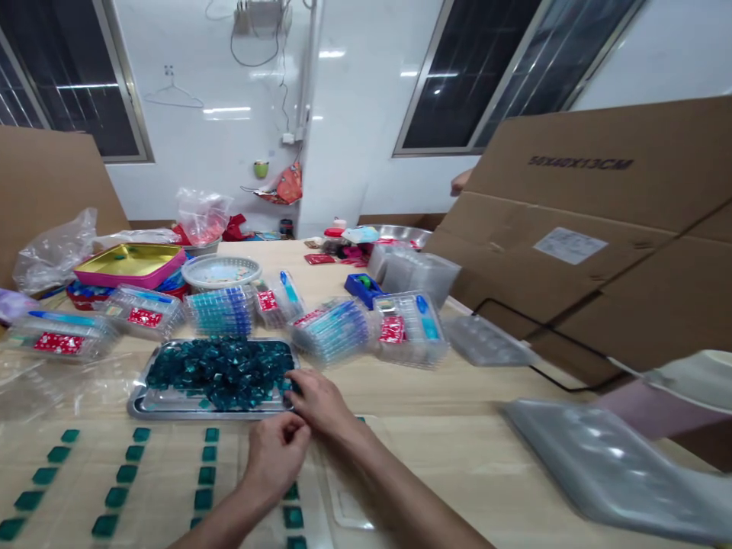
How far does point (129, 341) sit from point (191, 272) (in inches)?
11.59

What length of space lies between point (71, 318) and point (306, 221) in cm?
168.2

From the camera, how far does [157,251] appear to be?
643mm

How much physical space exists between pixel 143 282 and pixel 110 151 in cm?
189.3

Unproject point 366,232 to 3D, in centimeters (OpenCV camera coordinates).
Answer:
(0.0, -20.5, 99.3)

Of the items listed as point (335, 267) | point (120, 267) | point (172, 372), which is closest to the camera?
point (172, 372)

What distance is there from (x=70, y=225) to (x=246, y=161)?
152.4 centimetres

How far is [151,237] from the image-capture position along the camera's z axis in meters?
0.562

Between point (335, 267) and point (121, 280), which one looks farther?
point (335, 267)

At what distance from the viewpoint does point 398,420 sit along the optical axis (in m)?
0.460

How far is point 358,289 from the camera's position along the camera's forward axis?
783 millimetres

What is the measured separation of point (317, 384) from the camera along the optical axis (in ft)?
1.199

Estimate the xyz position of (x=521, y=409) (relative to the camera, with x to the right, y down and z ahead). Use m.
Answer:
(0.217, 0.280, 0.525)

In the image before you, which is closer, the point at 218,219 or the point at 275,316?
the point at 275,316

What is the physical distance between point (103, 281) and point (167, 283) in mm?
184

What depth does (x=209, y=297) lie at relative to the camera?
437mm

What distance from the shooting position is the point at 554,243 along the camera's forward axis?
696mm

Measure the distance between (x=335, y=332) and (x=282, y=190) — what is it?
152.8 cm

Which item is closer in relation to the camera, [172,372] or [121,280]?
[172,372]

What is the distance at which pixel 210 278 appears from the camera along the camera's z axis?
0.583m

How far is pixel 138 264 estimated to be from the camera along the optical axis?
0.609m

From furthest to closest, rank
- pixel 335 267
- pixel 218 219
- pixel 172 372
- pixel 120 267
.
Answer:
pixel 335 267
pixel 218 219
pixel 120 267
pixel 172 372

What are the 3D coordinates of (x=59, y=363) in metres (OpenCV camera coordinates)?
(-0.579, 0.247, 0.271)
